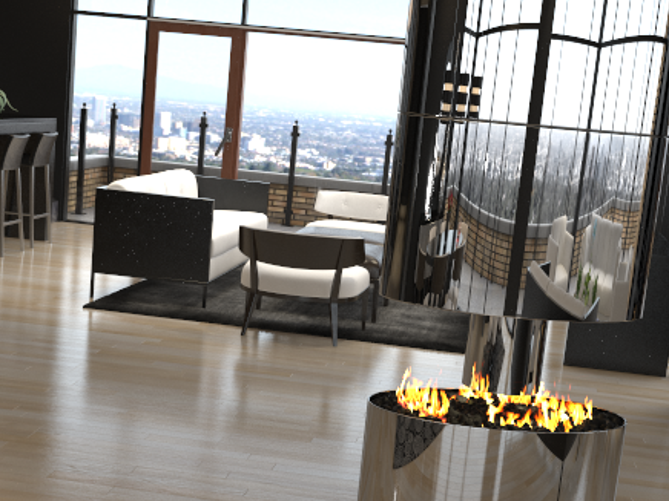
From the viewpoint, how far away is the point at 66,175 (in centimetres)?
1349

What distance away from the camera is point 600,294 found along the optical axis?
14.2 feet

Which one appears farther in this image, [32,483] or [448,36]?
[32,483]

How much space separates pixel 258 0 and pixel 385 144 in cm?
250

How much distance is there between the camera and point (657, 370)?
27.2 feet

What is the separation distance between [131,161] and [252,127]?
203 centimetres

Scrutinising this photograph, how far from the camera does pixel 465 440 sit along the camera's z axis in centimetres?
431

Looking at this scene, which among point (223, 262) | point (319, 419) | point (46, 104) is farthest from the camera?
point (46, 104)

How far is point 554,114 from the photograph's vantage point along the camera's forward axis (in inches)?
165

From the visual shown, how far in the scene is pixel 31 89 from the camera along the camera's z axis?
13.4m

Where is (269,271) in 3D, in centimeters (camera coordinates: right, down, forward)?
(-40, 14, 833)

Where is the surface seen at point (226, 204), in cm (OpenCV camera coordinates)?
(-88, -37, 1104)

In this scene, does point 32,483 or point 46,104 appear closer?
point 32,483

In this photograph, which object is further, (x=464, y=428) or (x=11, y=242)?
(x=11, y=242)

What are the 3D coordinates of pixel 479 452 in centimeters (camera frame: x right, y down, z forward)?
(46, 65, 431)

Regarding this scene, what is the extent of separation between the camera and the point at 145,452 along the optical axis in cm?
554

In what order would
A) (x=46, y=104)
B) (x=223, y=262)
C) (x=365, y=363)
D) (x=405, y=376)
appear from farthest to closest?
1. (x=46, y=104)
2. (x=223, y=262)
3. (x=365, y=363)
4. (x=405, y=376)

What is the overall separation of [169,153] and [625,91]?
30.8ft

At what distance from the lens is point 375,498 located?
4.46 metres

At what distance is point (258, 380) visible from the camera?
7115 mm

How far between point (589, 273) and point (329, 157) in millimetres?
10779

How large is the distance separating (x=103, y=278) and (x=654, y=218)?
20.8 feet

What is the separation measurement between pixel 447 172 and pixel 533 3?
56cm
